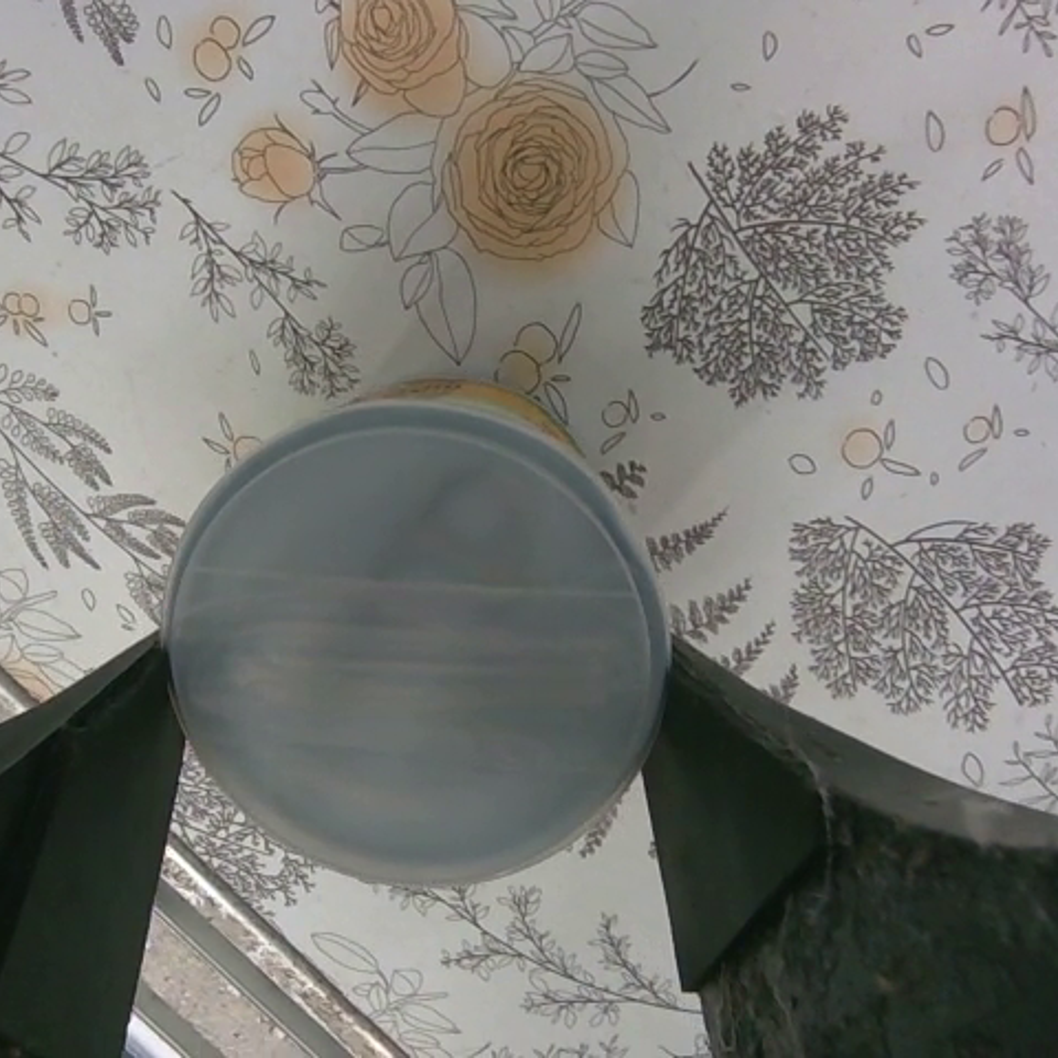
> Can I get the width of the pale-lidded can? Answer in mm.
around 71 millimeters
